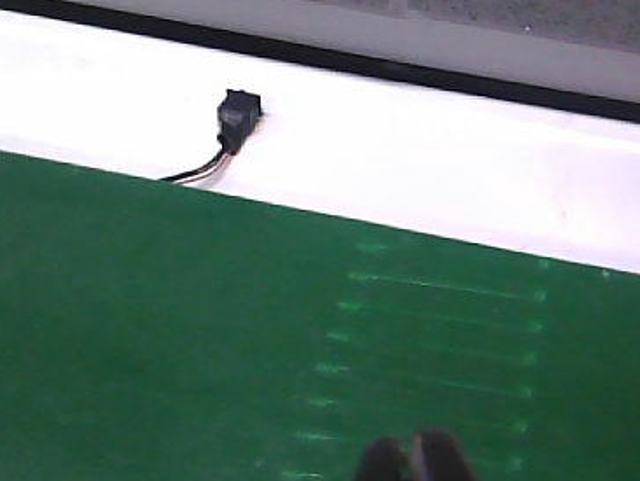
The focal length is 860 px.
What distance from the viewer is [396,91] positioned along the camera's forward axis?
0.528 m

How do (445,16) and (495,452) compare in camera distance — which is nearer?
(495,452)

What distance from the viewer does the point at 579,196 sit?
46.4cm

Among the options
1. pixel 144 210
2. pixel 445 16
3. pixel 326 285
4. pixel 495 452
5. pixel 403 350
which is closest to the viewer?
pixel 495 452

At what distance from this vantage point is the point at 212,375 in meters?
0.320

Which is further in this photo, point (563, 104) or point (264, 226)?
point (563, 104)

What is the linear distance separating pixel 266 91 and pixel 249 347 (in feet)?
0.795

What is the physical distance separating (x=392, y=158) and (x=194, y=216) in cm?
15.6

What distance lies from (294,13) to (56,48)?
0.155 meters

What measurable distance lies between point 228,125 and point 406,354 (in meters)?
0.223

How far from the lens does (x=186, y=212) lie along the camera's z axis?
37.2cm

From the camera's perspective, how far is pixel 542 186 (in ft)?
1.544

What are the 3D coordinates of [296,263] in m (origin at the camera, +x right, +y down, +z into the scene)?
(-0.009, 0.009, 0.352)

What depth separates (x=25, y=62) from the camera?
0.557 metres

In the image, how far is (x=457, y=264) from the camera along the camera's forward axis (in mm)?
348

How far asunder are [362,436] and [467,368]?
1.90 inches

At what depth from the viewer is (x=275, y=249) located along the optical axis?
1.172ft

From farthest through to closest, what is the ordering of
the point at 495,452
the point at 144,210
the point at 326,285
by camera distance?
the point at 144,210 > the point at 326,285 > the point at 495,452

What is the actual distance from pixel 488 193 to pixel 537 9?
0.101 metres

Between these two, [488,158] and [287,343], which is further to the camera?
[488,158]

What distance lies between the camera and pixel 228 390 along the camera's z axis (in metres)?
0.316

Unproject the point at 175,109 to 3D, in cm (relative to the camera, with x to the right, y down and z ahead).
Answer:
(-8.5, -7.7, 52.4)

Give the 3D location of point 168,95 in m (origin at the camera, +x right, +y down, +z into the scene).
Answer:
(-0.090, -0.087, 0.533)
